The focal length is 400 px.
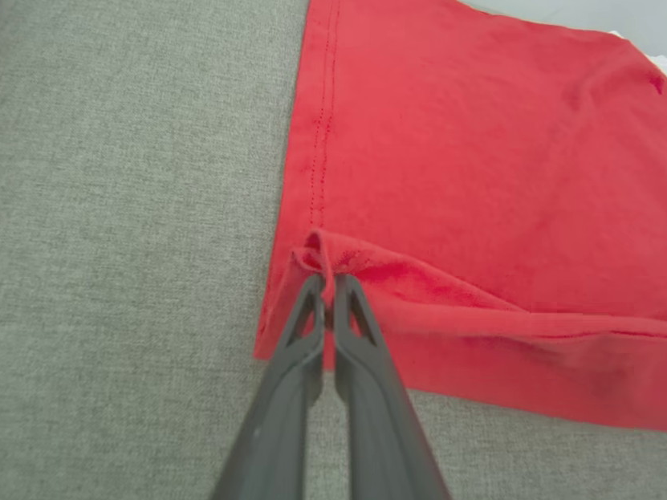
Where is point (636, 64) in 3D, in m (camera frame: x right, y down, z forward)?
(0.208, -0.127, 0.261)

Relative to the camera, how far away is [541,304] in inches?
6.65

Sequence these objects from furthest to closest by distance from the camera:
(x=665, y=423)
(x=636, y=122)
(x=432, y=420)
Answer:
(x=636, y=122), (x=665, y=423), (x=432, y=420)

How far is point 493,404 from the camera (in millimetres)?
150

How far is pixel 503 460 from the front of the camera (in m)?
0.142

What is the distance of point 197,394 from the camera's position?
0.126 m

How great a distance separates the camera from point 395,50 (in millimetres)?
216

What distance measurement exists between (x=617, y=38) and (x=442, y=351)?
0.902ft

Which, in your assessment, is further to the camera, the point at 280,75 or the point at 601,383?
the point at 280,75

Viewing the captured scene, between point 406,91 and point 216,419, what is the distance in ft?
0.577

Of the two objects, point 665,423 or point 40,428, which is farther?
point 665,423

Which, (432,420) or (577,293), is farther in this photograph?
(577,293)

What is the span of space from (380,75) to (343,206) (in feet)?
0.285

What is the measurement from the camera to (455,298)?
5.45 inches

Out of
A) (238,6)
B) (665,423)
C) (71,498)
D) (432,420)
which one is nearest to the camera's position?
(71,498)

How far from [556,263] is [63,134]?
0.219 meters

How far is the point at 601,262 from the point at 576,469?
0.312 ft

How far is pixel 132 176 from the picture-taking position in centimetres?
14.8

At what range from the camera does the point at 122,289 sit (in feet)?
0.431

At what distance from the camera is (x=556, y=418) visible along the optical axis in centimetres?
15.5

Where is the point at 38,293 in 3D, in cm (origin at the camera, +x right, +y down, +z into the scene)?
(-9.8, 1.5, 12.5)

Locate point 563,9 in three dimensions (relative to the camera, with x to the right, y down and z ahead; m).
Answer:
(0.268, -0.281, 0.444)

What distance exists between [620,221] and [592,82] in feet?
0.331
